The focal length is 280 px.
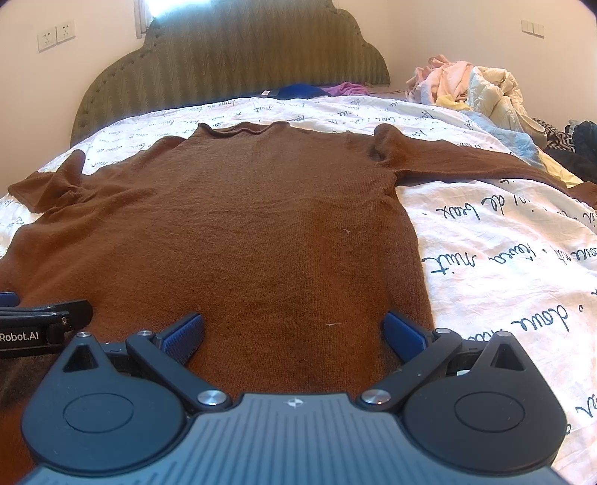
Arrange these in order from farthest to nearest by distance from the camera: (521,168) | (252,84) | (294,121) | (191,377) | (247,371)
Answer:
(252,84) > (294,121) > (521,168) > (247,371) > (191,377)

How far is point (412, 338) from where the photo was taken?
0.10 m

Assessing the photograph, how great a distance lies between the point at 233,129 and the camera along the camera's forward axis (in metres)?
0.45

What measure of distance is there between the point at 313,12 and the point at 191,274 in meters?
1.73

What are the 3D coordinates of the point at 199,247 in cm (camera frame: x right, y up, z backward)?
(-7.1, 0.4, -19.4)

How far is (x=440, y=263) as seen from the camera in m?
0.16

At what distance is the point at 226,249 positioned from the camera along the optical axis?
19.1 cm

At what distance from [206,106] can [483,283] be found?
0.67m

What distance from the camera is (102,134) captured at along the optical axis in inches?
20.85

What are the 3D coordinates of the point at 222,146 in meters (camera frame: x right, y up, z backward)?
(-0.111, 0.158, -0.384)

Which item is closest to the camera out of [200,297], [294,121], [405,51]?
[200,297]

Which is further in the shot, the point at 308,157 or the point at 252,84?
the point at 252,84

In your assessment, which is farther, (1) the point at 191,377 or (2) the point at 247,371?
(2) the point at 247,371

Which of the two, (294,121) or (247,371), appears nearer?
(247,371)

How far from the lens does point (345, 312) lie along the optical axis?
0.14 meters

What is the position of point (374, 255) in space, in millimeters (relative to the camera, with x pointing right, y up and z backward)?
(51, -2, -177)

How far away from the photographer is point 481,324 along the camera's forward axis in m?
0.12

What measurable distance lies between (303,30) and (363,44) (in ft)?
1.88

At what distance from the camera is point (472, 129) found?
39.6 centimetres

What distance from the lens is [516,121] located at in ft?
1.60

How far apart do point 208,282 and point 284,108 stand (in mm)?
472

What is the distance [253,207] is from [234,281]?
0.09 m

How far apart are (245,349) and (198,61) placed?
130.2 cm
